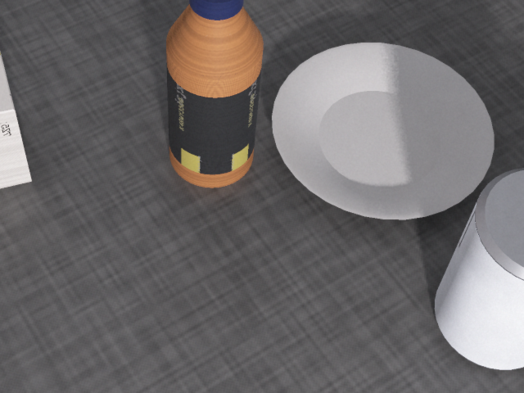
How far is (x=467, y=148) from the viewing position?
0.650m

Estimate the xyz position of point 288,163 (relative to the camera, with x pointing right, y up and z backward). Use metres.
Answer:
(0.017, 0.021, -0.626)

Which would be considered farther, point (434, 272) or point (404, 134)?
point (404, 134)

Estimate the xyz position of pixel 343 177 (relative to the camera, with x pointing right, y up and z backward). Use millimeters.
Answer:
(54, 13, -639)

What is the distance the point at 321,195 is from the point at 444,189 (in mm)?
82

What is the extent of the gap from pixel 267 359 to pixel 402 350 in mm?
81

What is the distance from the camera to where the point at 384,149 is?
65.5 cm

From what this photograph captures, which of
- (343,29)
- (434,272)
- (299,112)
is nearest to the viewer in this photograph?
(434,272)

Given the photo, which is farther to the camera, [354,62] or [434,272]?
[354,62]

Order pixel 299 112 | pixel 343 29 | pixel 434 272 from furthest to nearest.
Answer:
pixel 343 29 → pixel 299 112 → pixel 434 272

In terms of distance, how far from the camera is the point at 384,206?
24.29 inches

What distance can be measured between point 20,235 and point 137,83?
0.465ft

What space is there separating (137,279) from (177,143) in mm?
89

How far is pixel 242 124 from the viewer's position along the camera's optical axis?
0.589m

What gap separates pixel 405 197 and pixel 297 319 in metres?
0.111

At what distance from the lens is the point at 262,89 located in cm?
68.3

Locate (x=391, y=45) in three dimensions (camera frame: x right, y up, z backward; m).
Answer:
(0.092, 0.107, -0.689)

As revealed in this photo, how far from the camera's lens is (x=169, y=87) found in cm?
57.8

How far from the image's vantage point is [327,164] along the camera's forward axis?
0.643 meters

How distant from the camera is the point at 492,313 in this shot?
1.718ft

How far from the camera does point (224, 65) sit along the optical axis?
0.541 metres

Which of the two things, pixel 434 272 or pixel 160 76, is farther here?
pixel 160 76

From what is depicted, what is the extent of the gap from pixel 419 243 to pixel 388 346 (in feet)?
0.253
